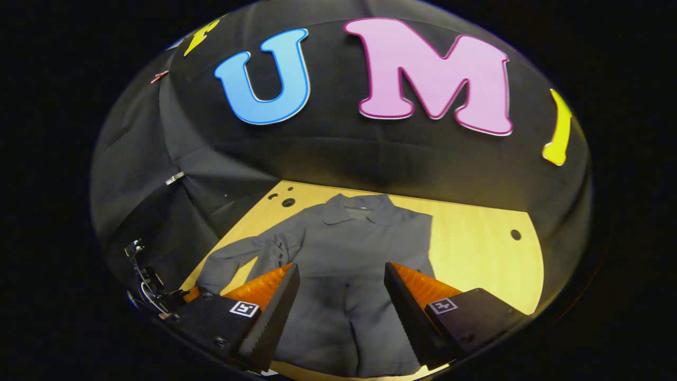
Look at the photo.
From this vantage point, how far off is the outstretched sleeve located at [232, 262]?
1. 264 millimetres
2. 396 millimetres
2
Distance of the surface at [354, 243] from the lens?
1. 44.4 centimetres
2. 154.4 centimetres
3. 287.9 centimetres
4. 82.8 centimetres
1
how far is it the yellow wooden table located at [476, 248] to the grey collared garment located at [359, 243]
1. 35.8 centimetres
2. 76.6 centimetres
1
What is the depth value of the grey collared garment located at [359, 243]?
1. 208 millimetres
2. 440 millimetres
2
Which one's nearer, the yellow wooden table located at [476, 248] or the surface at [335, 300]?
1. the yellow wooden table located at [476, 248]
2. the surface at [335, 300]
2
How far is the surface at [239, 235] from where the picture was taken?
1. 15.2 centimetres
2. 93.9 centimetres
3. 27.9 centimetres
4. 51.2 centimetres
4
